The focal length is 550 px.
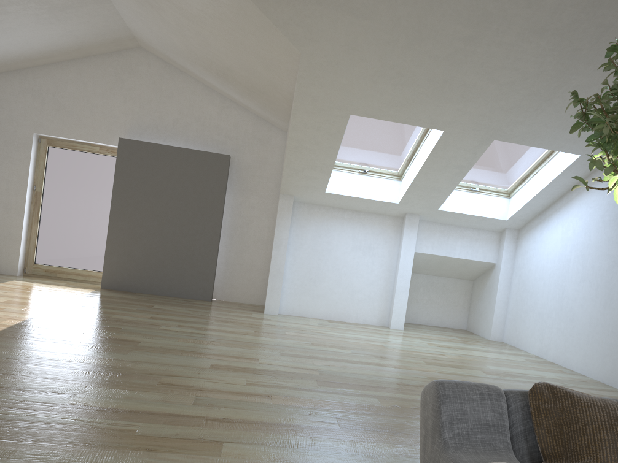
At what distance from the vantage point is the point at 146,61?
8710mm

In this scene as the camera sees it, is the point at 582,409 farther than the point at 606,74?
No

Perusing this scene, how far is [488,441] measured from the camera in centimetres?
135

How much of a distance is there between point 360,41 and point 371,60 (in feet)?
0.83

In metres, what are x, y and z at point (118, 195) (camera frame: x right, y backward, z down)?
(-2.80, -8.32, -0.52)

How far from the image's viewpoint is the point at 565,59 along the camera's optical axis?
15.8 feet

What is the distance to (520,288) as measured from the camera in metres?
7.73

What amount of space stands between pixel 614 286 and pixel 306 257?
4067 mm

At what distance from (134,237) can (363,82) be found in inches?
178

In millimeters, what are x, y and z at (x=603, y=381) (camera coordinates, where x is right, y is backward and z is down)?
(3161, -5546, 1602)

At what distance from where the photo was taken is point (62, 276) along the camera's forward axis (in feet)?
28.6

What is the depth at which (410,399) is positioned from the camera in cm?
389

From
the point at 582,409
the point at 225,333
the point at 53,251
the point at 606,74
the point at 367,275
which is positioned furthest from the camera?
the point at 53,251

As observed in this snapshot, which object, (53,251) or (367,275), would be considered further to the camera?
(53,251)

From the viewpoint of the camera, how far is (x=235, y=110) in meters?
8.79

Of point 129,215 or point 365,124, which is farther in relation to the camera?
point 129,215

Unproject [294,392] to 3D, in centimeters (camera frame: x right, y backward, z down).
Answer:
(-10, -372, 111)

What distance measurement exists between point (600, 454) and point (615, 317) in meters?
5.01

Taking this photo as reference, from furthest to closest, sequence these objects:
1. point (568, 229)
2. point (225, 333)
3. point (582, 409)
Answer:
1. point (568, 229)
2. point (225, 333)
3. point (582, 409)

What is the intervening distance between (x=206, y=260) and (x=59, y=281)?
2213 millimetres

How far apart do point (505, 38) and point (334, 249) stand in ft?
13.3

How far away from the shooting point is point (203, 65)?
7.64 meters

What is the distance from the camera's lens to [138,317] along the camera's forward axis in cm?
608
